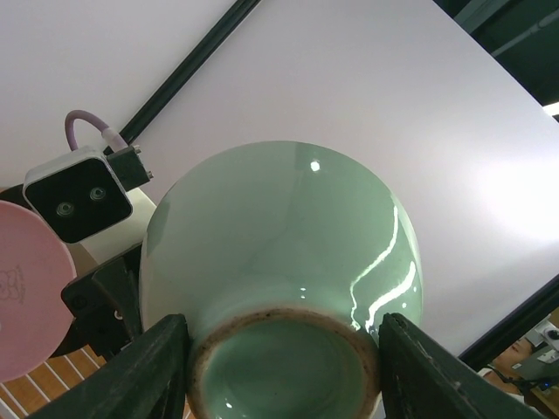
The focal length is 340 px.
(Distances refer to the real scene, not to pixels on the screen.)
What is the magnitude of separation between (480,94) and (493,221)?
12.14 inches

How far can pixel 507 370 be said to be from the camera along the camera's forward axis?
948mm

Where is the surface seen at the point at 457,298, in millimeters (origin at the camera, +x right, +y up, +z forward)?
(457, -224, 859)

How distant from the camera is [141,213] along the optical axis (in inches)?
8.09

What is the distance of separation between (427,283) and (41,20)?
92.6 cm

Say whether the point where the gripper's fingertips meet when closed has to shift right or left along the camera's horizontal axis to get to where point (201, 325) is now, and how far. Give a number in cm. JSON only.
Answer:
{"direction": "left", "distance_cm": 2.1}

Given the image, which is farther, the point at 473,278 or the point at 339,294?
the point at 473,278

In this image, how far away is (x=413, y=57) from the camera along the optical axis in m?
0.817

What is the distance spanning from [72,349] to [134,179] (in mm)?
340

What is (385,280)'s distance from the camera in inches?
4.07

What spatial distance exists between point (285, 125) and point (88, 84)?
43.6cm

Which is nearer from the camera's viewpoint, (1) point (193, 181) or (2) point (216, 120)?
(1) point (193, 181)

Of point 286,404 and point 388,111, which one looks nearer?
point 286,404

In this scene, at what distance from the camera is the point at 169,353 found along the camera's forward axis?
0.079 metres

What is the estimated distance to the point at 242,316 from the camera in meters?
0.084

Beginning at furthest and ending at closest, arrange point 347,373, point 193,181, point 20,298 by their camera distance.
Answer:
point 20,298 > point 193,181 > point 347,373

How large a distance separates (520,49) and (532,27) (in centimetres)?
14.0

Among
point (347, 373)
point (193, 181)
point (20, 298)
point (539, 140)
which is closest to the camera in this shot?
point (347, 373)

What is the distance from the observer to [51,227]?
18.1 cm

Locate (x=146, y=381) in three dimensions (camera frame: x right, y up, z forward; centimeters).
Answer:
(-2.6, -3.4, 6.6)

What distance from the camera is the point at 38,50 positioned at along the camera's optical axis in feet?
1.650

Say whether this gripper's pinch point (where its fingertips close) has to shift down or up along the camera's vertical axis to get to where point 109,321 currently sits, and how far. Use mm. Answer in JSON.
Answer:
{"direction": "down", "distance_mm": 30}

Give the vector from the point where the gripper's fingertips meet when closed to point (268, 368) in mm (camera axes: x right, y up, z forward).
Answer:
(-4, -9, 0)

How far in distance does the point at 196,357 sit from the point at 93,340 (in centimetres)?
14.7

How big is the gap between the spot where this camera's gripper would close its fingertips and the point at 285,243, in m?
0.026

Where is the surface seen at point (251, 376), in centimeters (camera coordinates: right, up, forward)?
(-0.7, -4.7, 9.5)

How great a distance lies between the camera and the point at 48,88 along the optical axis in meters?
0.573
